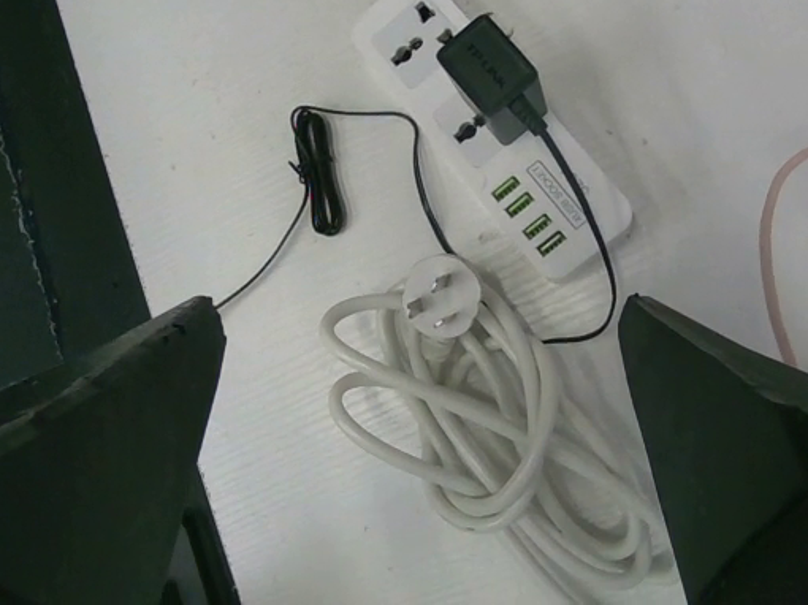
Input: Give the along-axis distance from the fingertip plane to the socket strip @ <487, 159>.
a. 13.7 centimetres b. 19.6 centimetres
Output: a
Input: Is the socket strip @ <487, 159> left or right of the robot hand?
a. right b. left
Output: a
